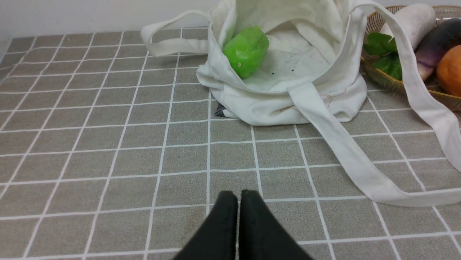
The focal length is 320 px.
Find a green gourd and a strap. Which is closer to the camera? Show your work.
Green gourd: at (247, 50), depth ≈ 34.1 cm
Strap: at (342, 152), depth ≈ 27.3 cm
Comparison: 27.3 < 34.1
Closer: strap
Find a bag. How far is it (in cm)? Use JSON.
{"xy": [284, 104], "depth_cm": 32.0}
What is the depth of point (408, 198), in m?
0.26
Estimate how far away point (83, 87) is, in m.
0.40
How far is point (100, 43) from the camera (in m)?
0.49
